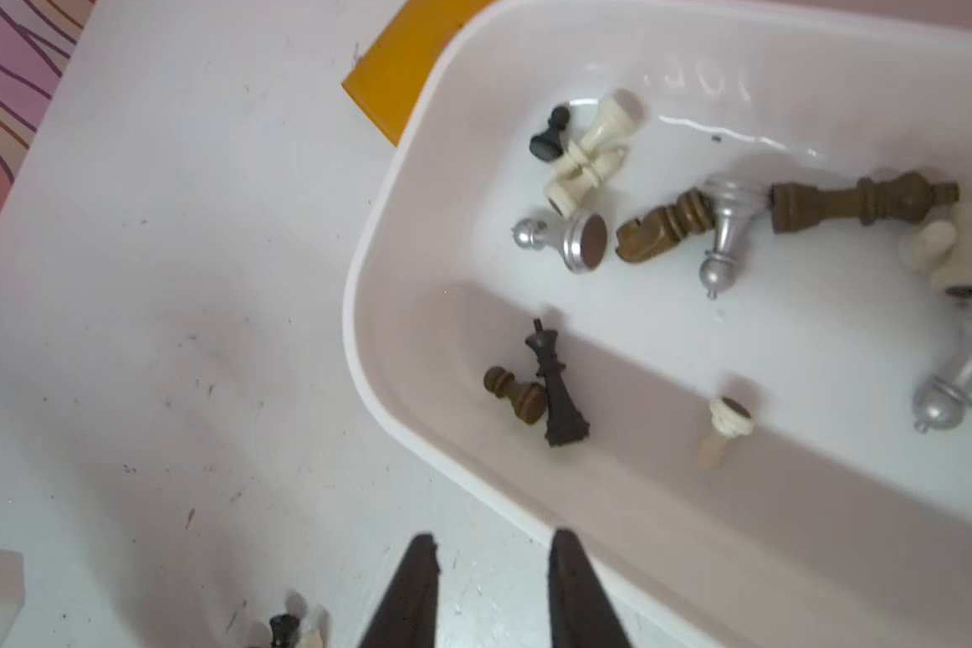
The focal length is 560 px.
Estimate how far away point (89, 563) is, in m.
0.334
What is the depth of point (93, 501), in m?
0.345
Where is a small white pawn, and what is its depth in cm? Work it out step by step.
Position in the image: (733, 421)
Endpoints: (699, 449), (741, 406)
Apparent size = sqrt((741 - 699)^2 + (449 - 406)^2) = 60 px
Physical size: about 2.3 cm
Depth = focal length * physical size / apparent size = 560 * 2.3 / 60 = 21.5 cm
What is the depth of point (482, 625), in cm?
23.1
